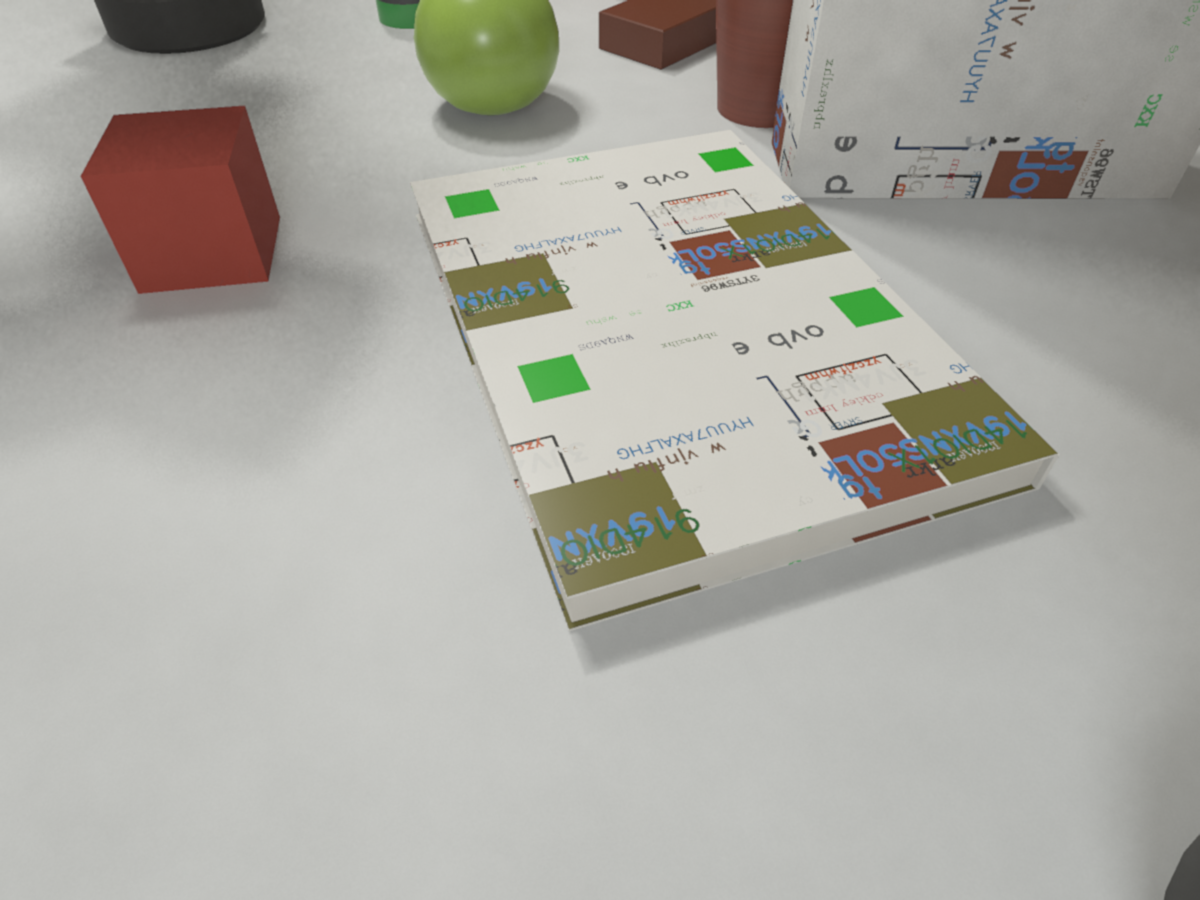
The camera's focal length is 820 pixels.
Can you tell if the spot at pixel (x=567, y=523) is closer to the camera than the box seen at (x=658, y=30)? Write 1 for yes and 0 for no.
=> 1
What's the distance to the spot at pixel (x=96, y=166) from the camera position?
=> ~0.308 m
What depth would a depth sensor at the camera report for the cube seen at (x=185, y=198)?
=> ~0.316 m
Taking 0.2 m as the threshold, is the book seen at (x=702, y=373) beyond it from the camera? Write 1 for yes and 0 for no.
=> 1
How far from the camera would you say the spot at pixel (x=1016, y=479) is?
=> ~0.261 m
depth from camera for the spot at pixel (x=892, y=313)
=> ~0.304 m
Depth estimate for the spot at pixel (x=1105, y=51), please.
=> ~0.345 m
